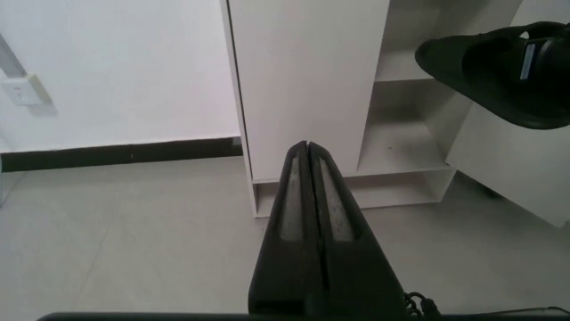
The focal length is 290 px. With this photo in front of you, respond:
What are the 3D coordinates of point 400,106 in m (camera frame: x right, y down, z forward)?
(0.297, -0.145, 0.733)

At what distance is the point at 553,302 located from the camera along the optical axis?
1.738 feet

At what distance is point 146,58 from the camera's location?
636 mm

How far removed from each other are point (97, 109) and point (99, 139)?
0.090m

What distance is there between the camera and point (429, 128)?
67.1 centimetres

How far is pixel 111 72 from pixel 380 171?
0.625 m

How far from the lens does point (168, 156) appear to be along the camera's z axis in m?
0.793

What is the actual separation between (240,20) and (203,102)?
1.176ft

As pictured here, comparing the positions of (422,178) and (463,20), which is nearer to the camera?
(463,20)

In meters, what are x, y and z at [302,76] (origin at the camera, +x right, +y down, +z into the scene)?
(0.030, -0.133, 0.444)

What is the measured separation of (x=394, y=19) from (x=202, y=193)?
1.941 feet

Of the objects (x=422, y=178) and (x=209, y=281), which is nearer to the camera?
(x=209, y=281)

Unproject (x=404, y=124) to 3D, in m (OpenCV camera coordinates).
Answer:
(0.290, -0.094, 0.689)

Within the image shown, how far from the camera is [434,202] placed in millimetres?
697

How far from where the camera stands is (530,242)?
620 mm

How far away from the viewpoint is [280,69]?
43.4cm

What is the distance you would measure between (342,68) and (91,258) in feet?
2.033

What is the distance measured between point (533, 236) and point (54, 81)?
1113mm

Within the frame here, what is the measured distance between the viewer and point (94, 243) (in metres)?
0.630

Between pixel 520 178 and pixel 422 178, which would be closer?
pixel 520 178

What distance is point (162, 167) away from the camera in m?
0.786
